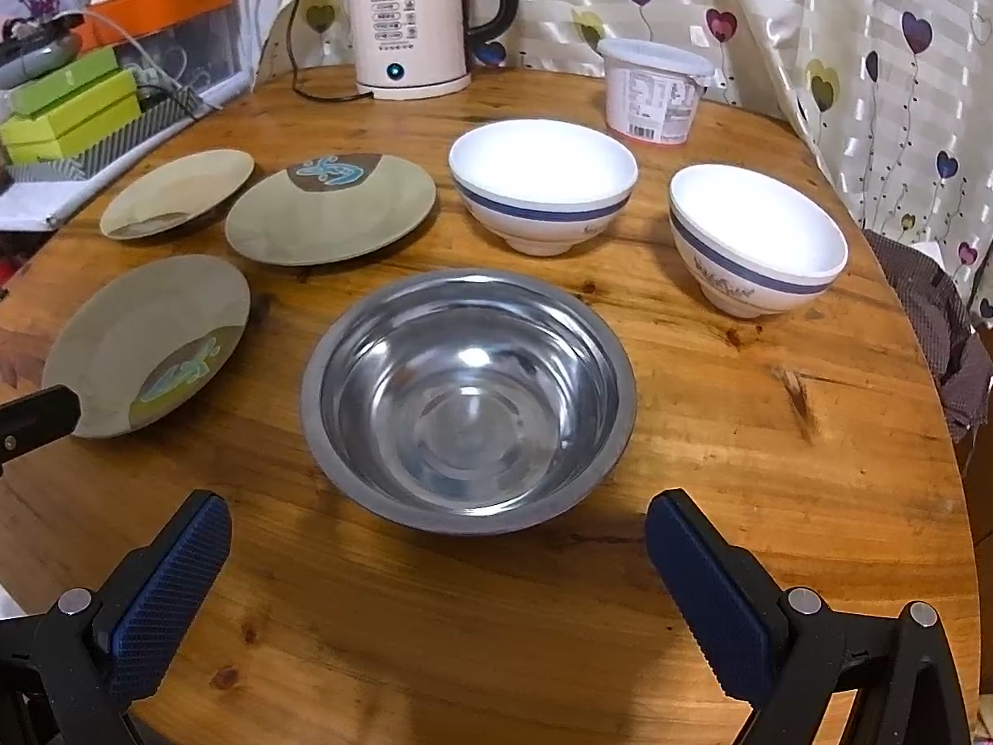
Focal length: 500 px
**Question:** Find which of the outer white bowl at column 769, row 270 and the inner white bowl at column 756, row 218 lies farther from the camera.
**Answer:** The inner white bowl

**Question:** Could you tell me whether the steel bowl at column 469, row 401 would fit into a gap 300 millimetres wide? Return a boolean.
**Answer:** True

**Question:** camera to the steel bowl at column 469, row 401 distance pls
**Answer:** 228 millimetres

